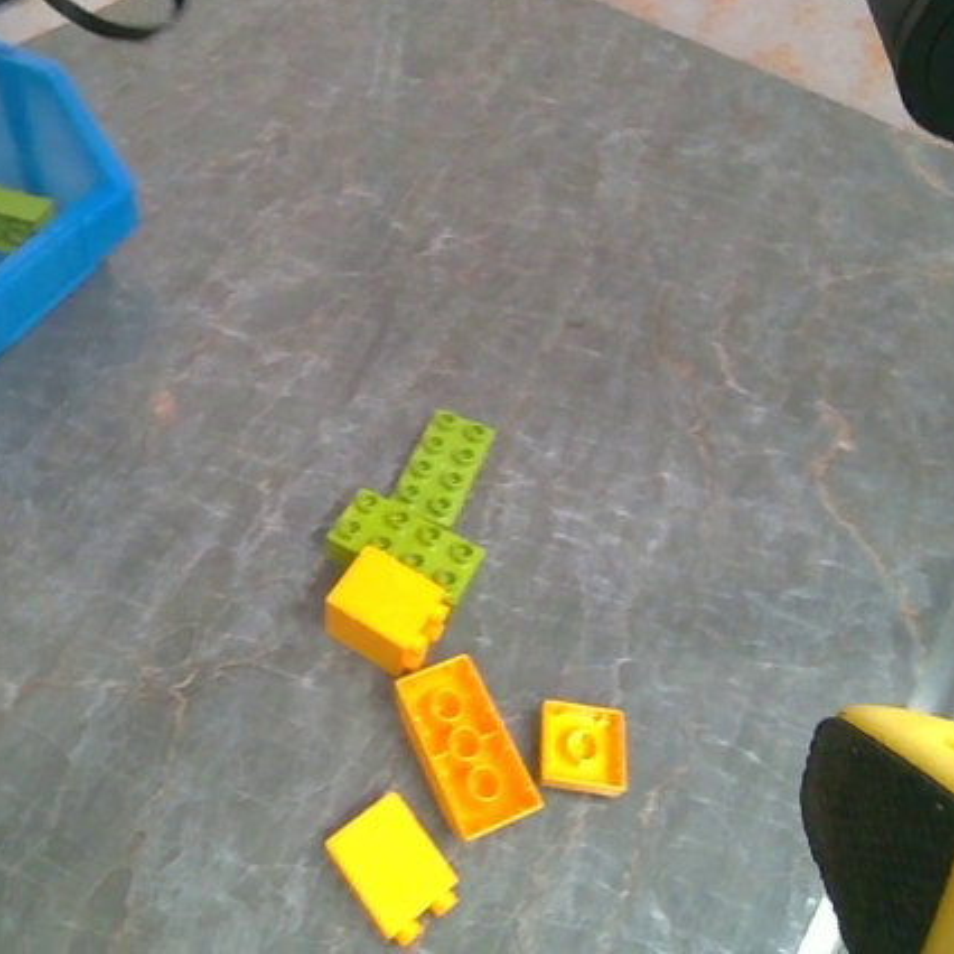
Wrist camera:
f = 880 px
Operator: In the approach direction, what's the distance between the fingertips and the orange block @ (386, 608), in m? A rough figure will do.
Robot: 0.22 metres
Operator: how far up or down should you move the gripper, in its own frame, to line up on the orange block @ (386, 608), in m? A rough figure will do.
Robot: down by 0.15 metres
